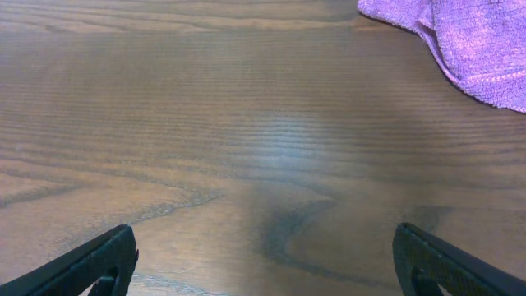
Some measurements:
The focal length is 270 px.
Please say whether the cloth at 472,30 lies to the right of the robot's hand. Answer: Yes.
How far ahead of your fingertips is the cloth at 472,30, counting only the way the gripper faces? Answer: About 150mm.
